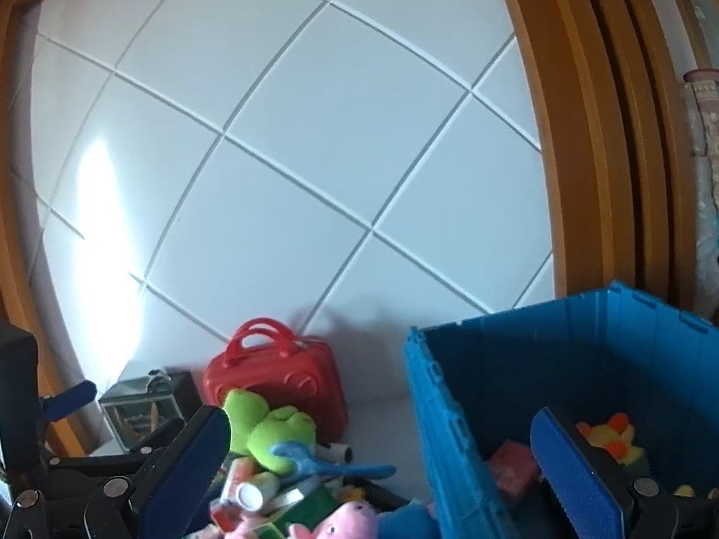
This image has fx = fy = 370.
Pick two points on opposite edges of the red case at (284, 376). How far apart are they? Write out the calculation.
True span ~ 27.9 cm
Edge pixels: (220, 354), (344, 397)
Apparent span = sqrt((344 - 220)**2 + (397 - 354)**2) = 131 px
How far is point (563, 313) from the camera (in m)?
0.58
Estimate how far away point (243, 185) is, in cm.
76.6
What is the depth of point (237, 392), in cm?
66.0
